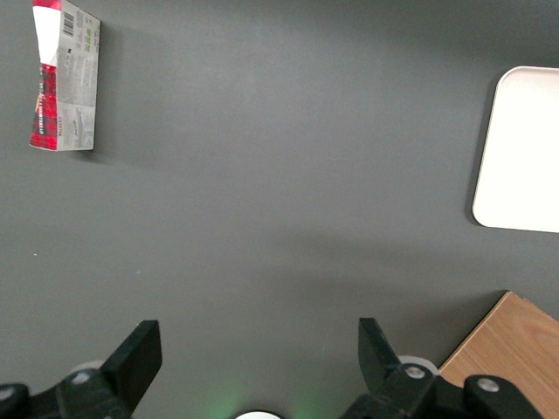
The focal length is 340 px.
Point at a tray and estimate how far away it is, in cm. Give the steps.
Pixel: (524, 148)
Opposite edges: (515, 67), (515, 229)
Span in pixels = 229 − 67 = 162 px
True span ≈ 27.2 cm
Depth = focal length × true span ÷ span in pixels = 340 × 27.2 ÷ 162 = 57.1 cm
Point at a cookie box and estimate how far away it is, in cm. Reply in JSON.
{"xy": [65, 78], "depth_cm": 50.1}
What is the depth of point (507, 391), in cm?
9.2
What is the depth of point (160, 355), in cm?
15.0
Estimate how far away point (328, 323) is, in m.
0.65
